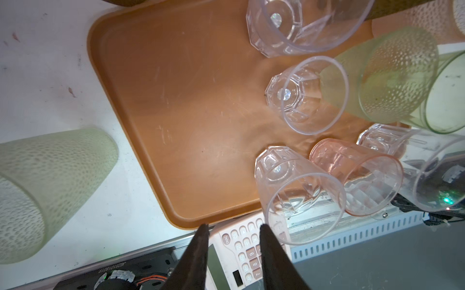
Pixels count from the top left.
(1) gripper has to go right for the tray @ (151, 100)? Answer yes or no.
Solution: no
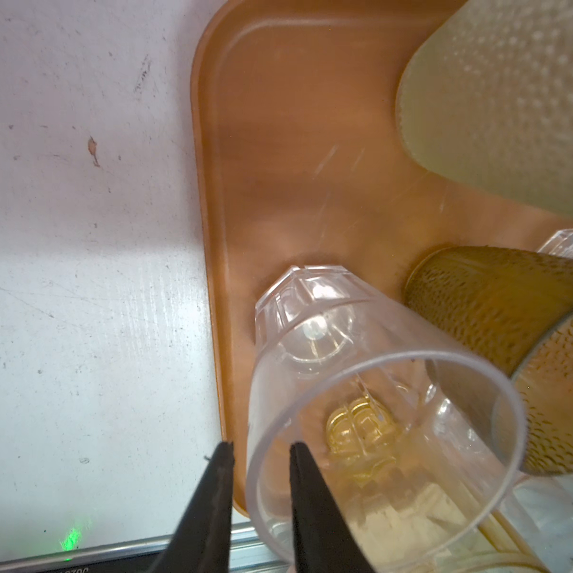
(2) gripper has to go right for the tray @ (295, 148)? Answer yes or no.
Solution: yes
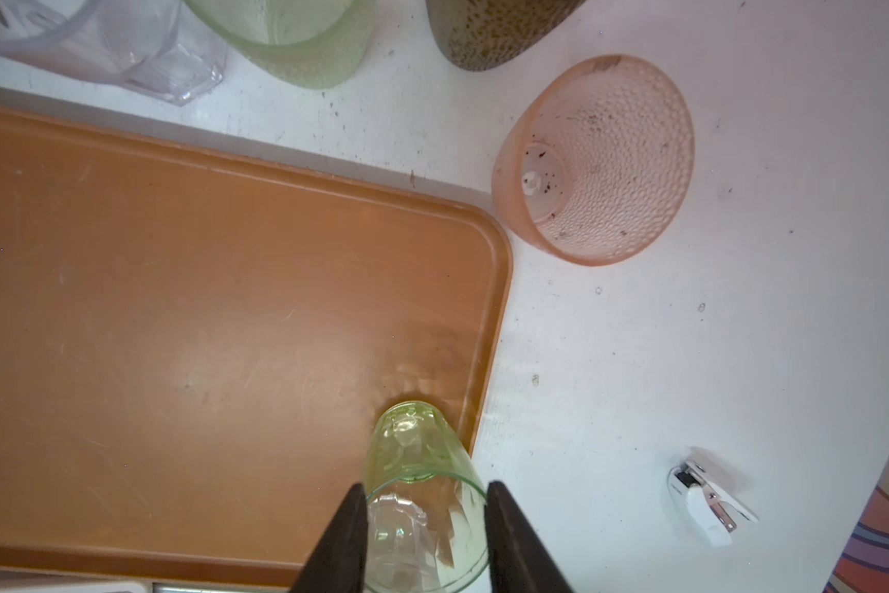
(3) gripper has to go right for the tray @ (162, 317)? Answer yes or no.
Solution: no
